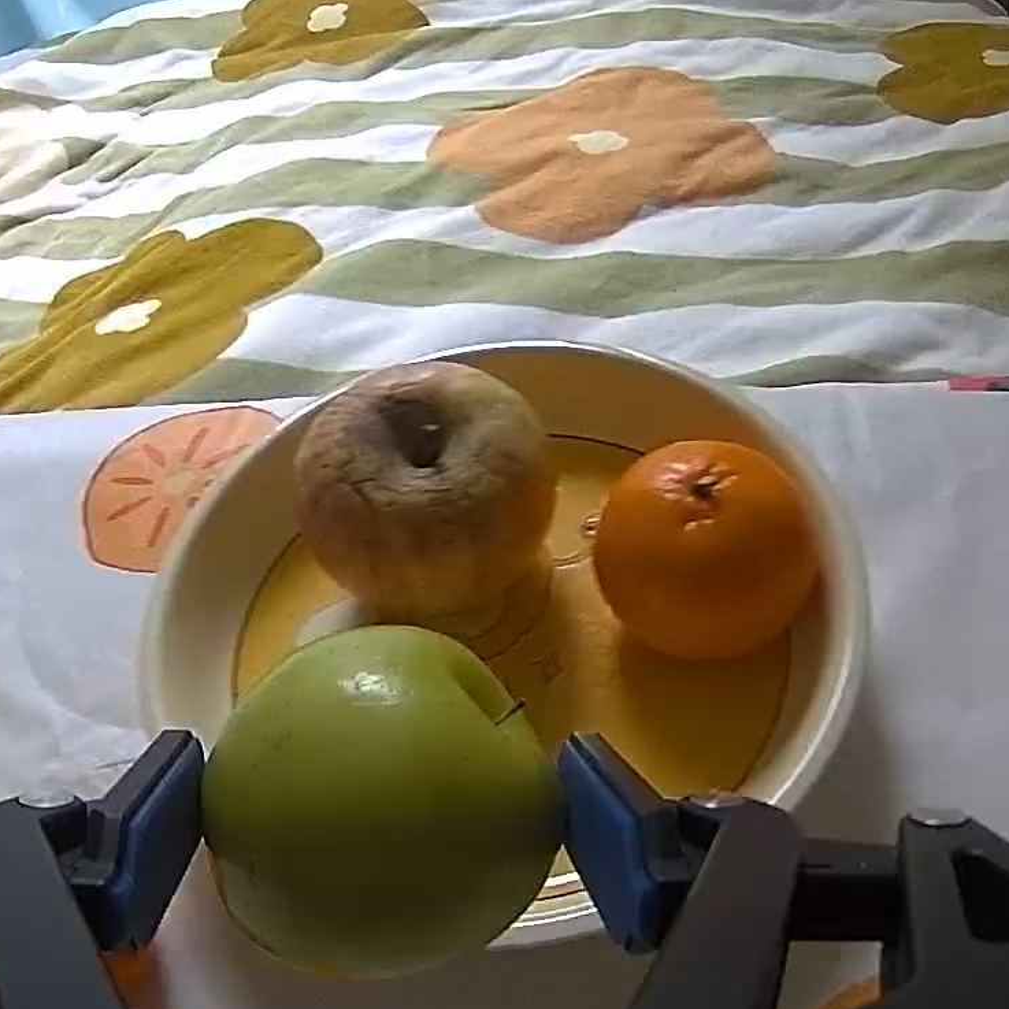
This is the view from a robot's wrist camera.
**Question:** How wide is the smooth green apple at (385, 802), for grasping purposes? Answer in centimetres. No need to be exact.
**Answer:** 4 centimetres

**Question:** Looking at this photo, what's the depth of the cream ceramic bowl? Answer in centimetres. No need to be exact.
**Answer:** 32 centimetres

